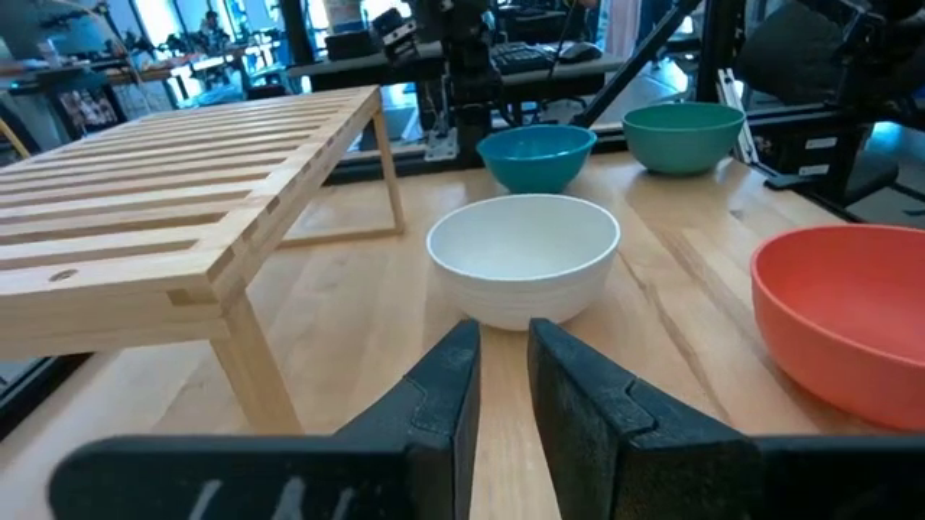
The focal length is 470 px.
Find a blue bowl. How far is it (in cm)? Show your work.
Position in the image: (547, 165)
Endpoints: (483, 158), (586, 158)
Apparent size = 586 - 483 = 103 px
True size: about 12.4 cm
Distance from the camera = focal length * true size / apparent size = 470 * 12.4 / 103 = 56.6 cm
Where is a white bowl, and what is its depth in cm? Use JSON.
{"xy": [522, 247], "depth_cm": 43.9}
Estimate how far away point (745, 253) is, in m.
0.43
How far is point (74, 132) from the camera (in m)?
3.17
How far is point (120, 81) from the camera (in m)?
3.17
